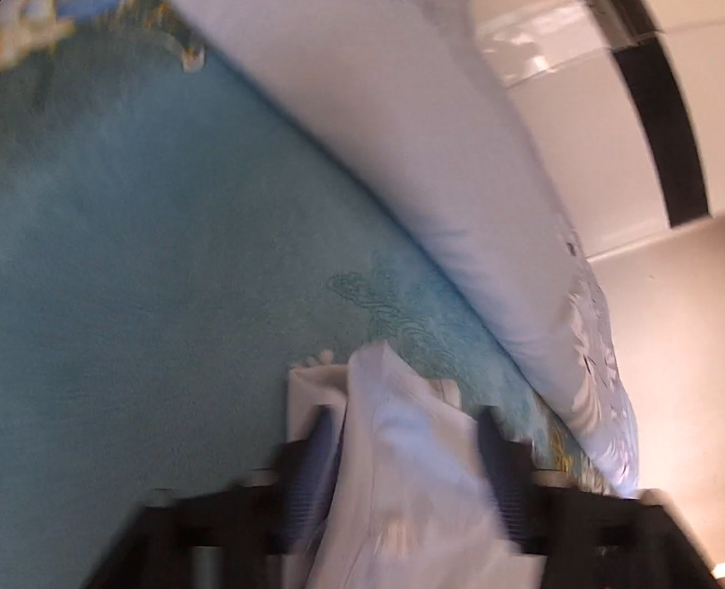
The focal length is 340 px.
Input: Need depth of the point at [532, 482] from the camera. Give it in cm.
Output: Maybe 6.8 cm.
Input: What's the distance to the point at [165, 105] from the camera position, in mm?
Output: 152 mm.
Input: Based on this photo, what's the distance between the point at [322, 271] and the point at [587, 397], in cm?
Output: That's roughly 42.7 cm.
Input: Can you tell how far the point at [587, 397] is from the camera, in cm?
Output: I'd say 39.9 cm.
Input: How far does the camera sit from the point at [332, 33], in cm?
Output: Approximately 20.6 cm.
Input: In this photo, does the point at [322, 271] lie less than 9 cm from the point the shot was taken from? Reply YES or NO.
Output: NO
